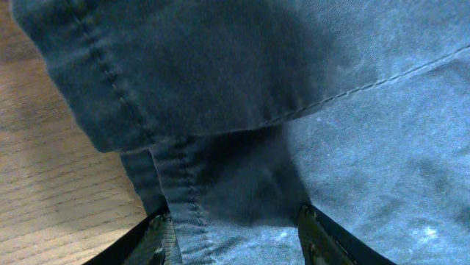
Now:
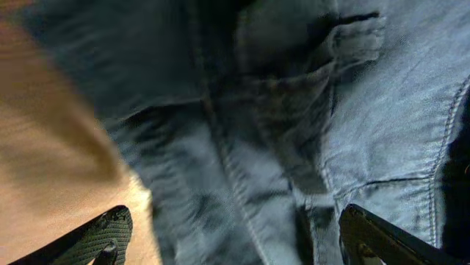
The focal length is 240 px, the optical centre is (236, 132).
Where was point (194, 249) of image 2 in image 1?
out of view
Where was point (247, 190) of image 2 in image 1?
out of view
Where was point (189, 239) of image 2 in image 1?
out of view
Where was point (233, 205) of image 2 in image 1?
out of view
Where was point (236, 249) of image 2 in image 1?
out of view
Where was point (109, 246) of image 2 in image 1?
on the gripper
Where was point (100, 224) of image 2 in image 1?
on the gripper
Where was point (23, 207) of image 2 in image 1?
out of view
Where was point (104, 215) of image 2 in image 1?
on the gripper
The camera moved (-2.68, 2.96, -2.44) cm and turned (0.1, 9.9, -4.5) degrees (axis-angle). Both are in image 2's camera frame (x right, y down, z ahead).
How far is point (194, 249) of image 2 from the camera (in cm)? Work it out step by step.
Match in image 1: out of view, so can't triangulate
Depth ≈ 12.8 cm
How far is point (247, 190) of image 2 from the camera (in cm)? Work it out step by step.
Match in image 1: out of view, so can't triangulate
Depth ≈ 11.9 cm
